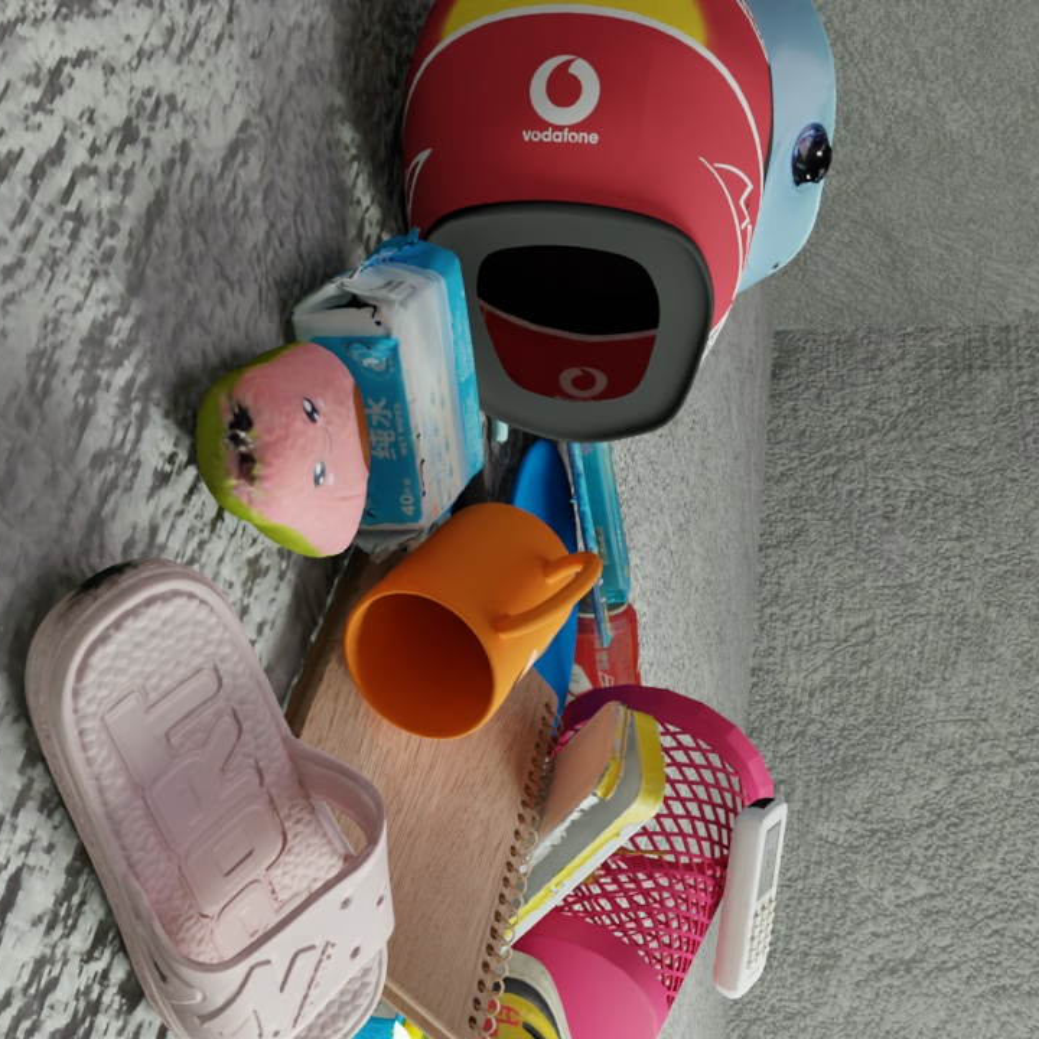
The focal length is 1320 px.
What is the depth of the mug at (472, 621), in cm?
61.1
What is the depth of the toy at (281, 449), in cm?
52.7
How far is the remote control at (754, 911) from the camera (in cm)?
93.9
